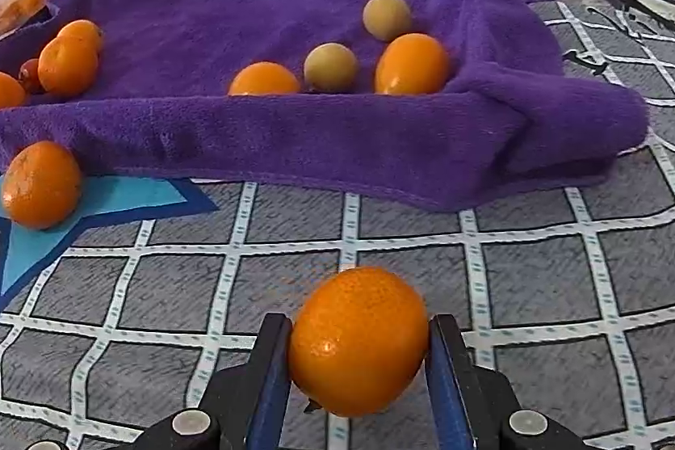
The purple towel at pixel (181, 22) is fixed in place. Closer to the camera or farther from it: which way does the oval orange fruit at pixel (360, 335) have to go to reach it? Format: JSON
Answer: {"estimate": "farther"}
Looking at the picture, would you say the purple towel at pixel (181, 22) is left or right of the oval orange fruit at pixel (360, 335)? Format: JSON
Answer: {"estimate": "left"}
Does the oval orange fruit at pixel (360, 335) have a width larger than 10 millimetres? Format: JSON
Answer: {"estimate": true}
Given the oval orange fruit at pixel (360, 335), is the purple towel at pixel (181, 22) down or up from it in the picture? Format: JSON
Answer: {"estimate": "up"}
